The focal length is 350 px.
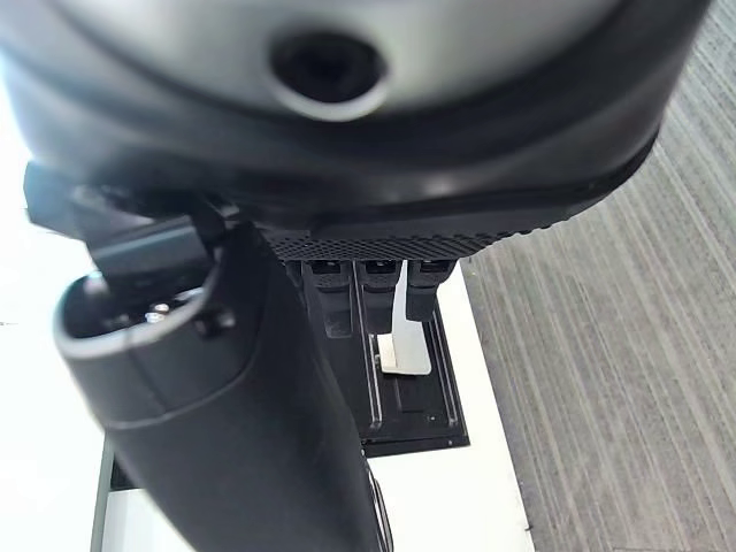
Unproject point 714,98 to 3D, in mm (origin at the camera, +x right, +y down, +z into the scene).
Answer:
(607, -333, 593)

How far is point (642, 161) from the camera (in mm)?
71

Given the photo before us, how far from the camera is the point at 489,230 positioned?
0.07 m

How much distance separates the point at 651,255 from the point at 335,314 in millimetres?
748

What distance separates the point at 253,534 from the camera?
0.06m

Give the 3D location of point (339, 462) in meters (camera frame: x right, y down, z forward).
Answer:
(-0.005, 0.034, 0.068)

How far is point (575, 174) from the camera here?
2.40 inches

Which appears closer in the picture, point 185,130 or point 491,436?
point 185,130

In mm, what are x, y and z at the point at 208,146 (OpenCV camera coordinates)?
(-22, -20, 49)

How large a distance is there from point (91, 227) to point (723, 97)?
0.90m

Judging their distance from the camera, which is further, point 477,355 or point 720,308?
point 477,355

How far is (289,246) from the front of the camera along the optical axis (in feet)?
0.29

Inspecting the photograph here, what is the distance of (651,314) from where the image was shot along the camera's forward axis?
2.142 feet

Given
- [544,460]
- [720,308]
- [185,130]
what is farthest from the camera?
[544,460]

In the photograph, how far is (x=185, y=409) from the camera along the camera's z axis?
0.05 meters

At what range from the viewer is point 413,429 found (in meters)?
0.65

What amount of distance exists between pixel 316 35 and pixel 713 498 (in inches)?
33.03

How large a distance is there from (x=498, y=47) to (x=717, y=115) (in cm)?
84.8

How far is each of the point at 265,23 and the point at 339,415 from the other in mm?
64

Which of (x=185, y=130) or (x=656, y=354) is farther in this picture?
(x=656, y=354)

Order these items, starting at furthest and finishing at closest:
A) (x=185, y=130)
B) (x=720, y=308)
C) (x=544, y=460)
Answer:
(x=544, y=460) > (x=720, y=308) > (x=185, y=130)

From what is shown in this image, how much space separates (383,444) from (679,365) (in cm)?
53.8

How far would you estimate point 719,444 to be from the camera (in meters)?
0.55
